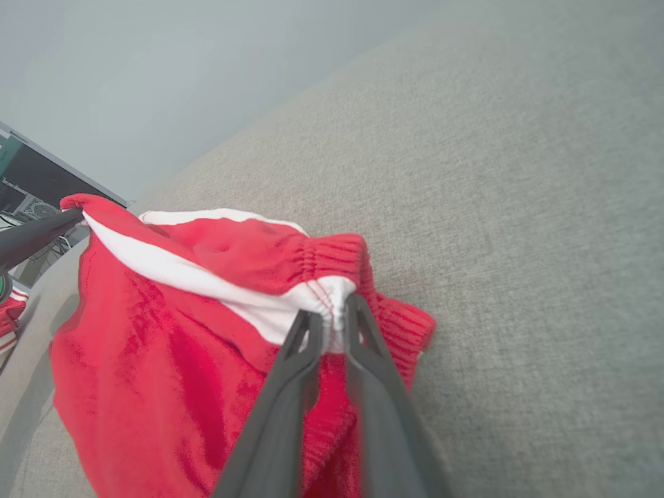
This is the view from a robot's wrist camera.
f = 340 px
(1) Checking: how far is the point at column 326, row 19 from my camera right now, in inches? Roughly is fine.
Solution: 21
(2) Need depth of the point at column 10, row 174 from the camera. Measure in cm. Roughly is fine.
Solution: 127
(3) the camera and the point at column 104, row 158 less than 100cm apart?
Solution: yes
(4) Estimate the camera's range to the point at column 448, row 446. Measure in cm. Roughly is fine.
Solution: 10
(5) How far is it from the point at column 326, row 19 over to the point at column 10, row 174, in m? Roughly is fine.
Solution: 1.42
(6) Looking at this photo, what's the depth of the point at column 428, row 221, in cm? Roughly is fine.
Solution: 15
